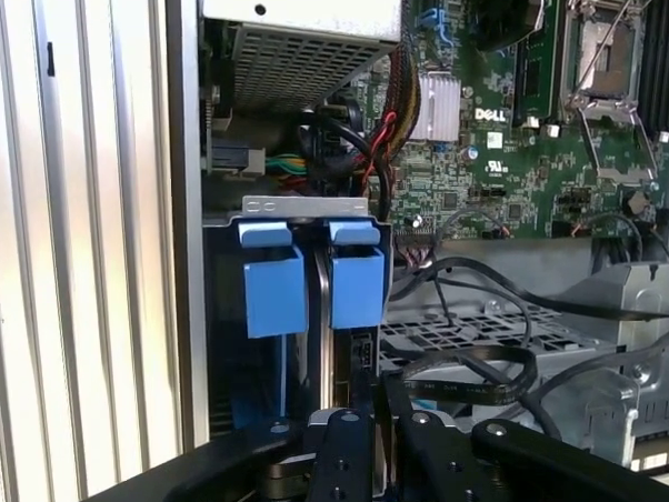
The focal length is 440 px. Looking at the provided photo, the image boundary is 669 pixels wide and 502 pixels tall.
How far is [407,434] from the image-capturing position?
102 mm

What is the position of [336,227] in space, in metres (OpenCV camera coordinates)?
(0.001, -0.008, 0.152)

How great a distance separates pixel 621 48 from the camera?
0.348 m

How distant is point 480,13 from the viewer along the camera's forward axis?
0.928 ft

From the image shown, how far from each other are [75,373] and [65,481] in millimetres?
72

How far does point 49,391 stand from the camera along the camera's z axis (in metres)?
0.275

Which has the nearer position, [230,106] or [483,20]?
[230,106]

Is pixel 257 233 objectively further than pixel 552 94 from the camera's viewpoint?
No

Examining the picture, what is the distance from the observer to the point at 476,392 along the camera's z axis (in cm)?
16.4

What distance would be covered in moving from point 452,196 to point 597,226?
0.472ft

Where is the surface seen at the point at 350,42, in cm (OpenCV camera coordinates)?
(0.5, -6.8, 14.3)

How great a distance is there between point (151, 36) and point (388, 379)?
10.09 inches

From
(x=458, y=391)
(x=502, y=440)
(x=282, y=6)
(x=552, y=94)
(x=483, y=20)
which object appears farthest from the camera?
(x=552, y=94)

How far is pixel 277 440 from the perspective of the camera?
0.101 metres

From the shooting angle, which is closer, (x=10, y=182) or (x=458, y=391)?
(x=458, y=391)

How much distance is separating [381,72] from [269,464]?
25.8 cm

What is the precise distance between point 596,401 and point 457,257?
141mm

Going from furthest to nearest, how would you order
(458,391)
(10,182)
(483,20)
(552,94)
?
(552,94), (483,20), (10,182), (458,391)

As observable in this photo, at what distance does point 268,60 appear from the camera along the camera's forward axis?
0.164 meters

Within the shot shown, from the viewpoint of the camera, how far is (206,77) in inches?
5.98

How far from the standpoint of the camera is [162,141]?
0.931ft

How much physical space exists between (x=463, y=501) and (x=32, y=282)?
0.928 ft

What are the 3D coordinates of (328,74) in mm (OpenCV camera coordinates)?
(-3, -73, 184)
